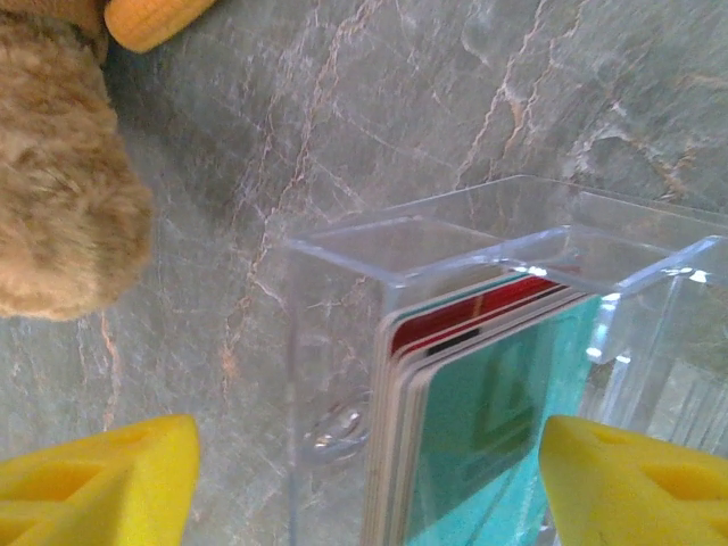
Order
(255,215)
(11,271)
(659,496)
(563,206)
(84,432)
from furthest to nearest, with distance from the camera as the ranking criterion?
(84,432) → (255,215) → (563,206) → (11,271) → (659,496)

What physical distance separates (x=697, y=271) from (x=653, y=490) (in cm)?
9.4

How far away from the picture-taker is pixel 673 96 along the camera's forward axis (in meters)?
0.120

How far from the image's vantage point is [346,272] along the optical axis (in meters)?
0.189

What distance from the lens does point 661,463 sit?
0.070 meters

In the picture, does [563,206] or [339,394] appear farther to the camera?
[339,394]

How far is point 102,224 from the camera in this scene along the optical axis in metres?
0.128

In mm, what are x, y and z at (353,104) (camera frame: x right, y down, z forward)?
(-6, -61, 164)

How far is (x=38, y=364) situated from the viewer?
36.8 centimetres

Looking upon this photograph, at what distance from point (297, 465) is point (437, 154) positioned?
0.620 ft

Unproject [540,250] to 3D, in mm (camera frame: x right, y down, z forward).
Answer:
(53, -6, 138)

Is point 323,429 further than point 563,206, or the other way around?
point 323,429

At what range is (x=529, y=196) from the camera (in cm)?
14.6

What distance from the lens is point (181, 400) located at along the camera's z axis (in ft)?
0.929

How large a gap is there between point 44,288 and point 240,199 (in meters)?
0.095

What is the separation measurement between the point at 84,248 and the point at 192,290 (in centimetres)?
12.0

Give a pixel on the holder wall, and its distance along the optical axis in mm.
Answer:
(331, 341), 207 mm

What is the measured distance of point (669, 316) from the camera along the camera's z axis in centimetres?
13.8
